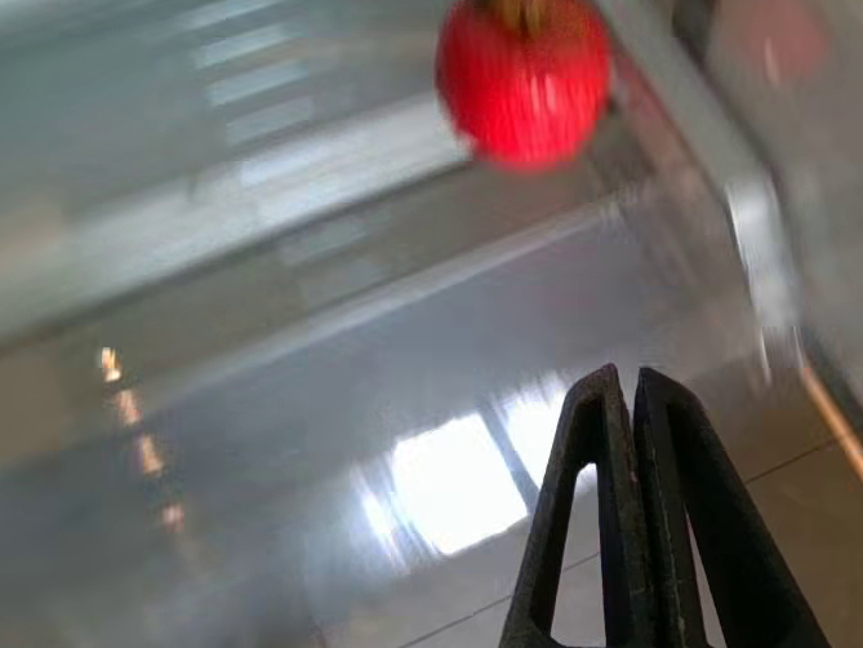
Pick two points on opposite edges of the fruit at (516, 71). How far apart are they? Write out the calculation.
Real size ~ 7.7 cm
Endpoints: (435, 71), (612, 71)
Size in the image = 612 - 435 = 177 px
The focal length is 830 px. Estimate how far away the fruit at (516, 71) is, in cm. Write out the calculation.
Depth = focal length * real size / size in the image = 830 * 7.7 / 177 = 36.1 cm
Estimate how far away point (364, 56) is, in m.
0.42
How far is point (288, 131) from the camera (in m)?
0.42
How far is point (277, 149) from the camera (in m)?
0.42
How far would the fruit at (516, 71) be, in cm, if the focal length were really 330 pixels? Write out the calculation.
Depth = focal length * real size / size in the image = 330 * 7.7 / 177 = 14.4 cm
